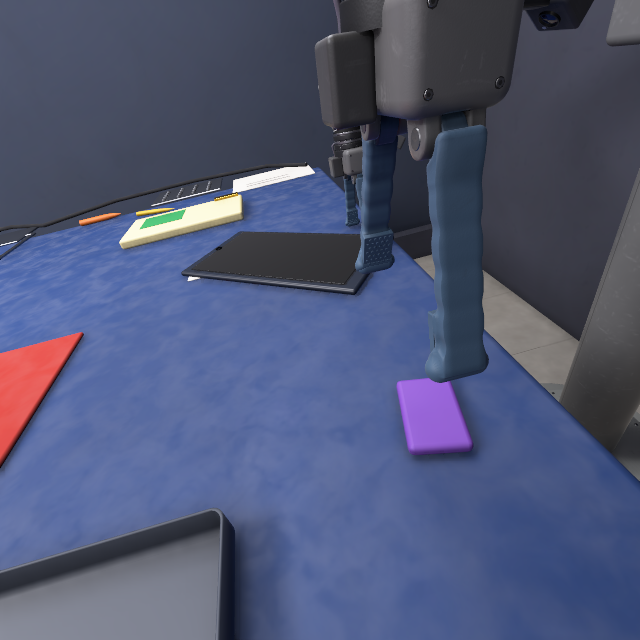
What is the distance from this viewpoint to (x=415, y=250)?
2179mm

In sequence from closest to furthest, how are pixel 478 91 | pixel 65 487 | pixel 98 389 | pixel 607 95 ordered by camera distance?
pixel 478 91 < pixel 65 487 < pixel 98 389 < pixel 607 95

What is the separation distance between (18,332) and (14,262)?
57.8cm

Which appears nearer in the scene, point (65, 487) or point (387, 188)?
point (387, 188)

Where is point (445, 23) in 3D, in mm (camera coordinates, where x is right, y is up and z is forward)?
(44, 105, 121)

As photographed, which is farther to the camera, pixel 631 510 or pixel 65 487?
pixel 65 487

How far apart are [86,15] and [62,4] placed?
3.21 inches

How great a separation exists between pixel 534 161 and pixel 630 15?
97.9 centimetres

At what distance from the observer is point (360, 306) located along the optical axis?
0.54 m

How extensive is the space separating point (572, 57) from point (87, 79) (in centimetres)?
187.8

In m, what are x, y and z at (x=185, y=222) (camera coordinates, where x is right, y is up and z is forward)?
(-0.392, 0.284, 0.993)

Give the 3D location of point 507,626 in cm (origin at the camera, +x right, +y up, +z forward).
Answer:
(12.2, -20.0, 22.2)

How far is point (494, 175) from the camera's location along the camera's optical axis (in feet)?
5.42

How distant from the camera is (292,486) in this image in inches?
12.79

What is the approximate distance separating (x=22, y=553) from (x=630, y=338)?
0.99 meters

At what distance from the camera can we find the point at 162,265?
0.83 metres

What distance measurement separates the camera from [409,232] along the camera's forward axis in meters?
2.13

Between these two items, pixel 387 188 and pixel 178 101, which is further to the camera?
pixel 178 101

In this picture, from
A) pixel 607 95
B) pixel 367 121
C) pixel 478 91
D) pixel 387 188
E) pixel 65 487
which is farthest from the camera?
pixel 607 95

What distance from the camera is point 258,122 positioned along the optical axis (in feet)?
5.52

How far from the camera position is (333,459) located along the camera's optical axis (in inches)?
13.36

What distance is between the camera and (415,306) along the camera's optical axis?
0.52m

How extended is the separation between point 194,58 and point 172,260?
3.983 feet
